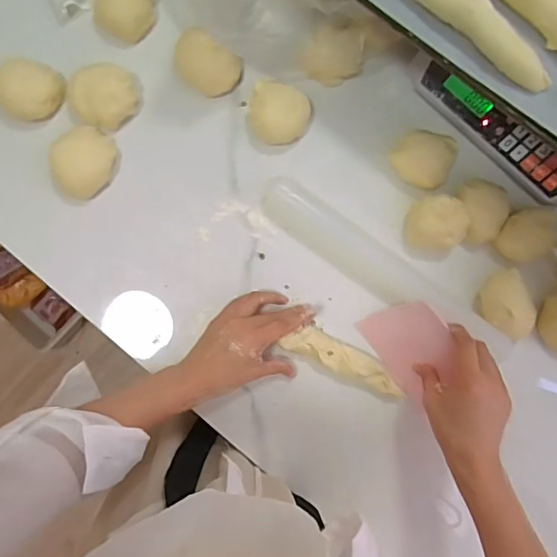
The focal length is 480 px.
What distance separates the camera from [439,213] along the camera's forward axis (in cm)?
51.6

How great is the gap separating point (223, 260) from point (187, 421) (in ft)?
0.688

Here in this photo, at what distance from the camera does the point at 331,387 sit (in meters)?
0.548

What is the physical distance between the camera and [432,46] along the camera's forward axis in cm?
45.8

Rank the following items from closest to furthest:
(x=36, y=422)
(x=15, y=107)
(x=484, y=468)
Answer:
(x=36, y=422) → (x=484, y=468) → (x=15, y=107)

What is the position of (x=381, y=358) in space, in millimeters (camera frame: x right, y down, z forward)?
(117, 90, 544)

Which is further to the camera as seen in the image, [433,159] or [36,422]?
[433,159]

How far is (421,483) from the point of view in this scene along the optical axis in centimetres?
54.1

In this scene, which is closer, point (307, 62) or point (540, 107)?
point (540, 107)

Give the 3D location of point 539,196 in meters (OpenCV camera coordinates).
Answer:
(0.291, -0.092, 0.535)

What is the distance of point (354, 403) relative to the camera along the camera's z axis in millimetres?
548

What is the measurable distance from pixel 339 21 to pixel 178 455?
1.606 feet

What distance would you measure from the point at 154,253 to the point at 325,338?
0.222 m

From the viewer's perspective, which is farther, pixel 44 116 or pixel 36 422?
pixel 44 116

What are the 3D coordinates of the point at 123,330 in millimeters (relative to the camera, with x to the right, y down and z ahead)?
(-172, 57, 531)

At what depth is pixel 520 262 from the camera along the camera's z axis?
53.9 centimetres

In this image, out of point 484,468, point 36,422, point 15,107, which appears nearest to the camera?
point 36,422

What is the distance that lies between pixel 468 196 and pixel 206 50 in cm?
32.0

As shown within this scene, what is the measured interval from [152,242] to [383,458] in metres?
0.365

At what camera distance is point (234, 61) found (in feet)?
1.691

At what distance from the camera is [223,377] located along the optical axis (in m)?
0.478

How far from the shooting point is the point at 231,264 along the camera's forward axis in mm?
552

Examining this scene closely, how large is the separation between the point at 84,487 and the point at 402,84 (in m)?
0.513
